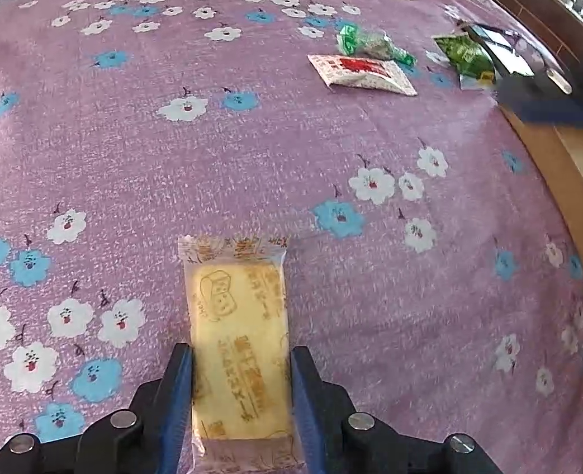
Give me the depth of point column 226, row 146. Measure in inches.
6.8 in from the camera.

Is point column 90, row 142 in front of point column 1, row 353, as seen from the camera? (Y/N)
N.

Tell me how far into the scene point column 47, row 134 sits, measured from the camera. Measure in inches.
That's 6.3 in.

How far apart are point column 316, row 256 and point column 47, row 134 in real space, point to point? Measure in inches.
About 6.7 in, straight-line.

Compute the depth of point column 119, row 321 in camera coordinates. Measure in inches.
I'd estimate 4.8 in.

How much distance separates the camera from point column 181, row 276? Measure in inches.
Point column 181, row 276 sits about 5.3 in away.

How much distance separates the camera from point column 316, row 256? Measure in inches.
Close to 5.9 in.

